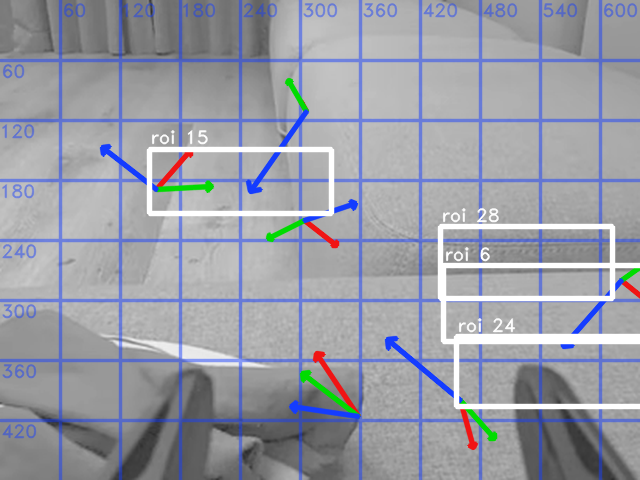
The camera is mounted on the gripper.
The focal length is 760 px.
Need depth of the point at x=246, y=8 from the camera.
About 363.6cm from the camera.
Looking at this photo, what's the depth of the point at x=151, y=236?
Looks like 151.7cm.
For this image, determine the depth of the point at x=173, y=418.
That's 8.9cm.
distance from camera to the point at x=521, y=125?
80.5cm.
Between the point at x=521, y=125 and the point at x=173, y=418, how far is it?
I get 76.5cm.
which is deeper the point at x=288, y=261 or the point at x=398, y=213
the point at x=288, y=261
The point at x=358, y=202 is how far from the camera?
It's 70.8cm away.
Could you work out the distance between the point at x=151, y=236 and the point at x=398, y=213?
94.8cm or so.
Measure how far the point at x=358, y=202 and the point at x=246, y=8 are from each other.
They're about 311.9cm apart.
